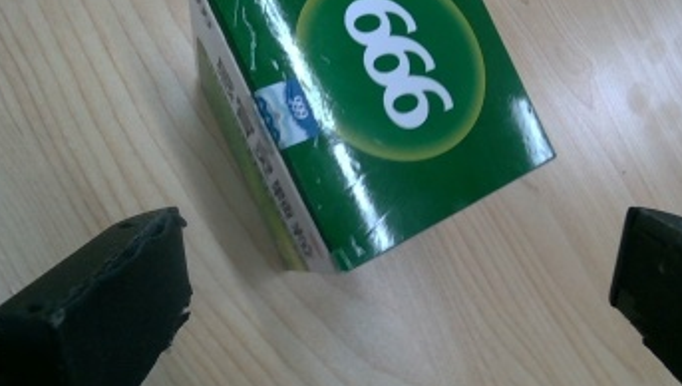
| real distance pixel x=68, y=231 to the green box at x=364, y=98 | 11.4 cm |
| more distant of the green box at x=364, y=98 / pixel x=6, y=217 | pixel x=6, y=217 |
| pixel x=478, y=30 camera distance | 11.9 cm |
| pixel x=68, y=231 depth value | 15.1 cm |
| est. distance pixel x=6, y=217 to pixel x=64, y=80 | 5.1 cm |
| pixel x=420, y=184 distance from viewpoint | 10.7 cm |
